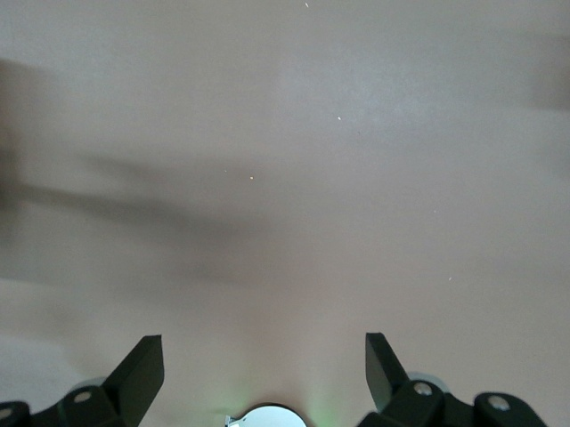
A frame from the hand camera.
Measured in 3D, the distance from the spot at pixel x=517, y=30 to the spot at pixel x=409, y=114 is 189 mm.
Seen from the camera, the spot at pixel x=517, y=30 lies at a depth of 504 mm.
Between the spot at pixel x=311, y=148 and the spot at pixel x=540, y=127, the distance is 361 mm.
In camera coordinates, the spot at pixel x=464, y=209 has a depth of 576 mm.
